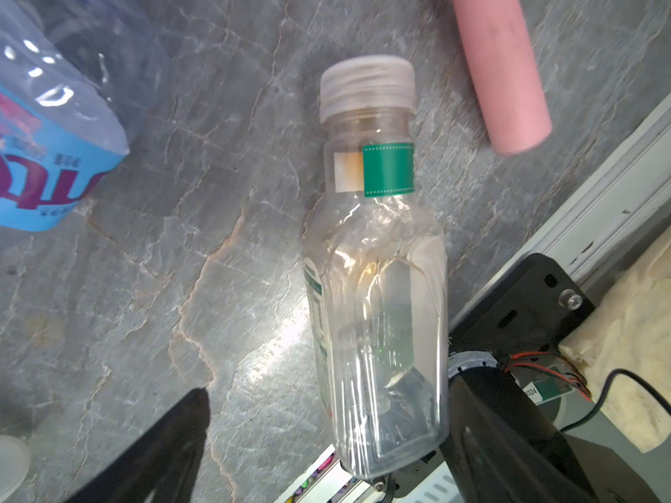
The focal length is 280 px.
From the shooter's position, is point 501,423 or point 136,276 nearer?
point 501,423

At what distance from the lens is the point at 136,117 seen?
0.423ft

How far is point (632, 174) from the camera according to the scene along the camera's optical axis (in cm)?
17.2

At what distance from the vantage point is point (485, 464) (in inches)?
3.09

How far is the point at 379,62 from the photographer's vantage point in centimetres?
10.5

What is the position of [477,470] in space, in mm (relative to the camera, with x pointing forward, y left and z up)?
(82, -40, -58)

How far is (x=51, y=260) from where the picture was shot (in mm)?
145

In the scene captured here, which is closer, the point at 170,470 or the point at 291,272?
the point at 170,470

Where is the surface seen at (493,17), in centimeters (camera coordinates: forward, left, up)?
(11.1, -6.3, 8.7)

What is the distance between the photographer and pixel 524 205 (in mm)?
168

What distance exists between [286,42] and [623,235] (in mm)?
231

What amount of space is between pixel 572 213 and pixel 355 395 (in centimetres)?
16.7

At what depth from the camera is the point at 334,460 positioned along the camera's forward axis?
0.709ft

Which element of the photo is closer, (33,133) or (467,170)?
(33,133)

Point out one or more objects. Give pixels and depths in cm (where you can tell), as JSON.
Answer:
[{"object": "pink cylinder", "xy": [498, 73], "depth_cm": 12.1}, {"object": "clear bottle", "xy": [376, 305]}]

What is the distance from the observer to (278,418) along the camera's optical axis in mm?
196

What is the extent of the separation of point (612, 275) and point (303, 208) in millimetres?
210

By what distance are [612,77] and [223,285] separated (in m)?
0.235
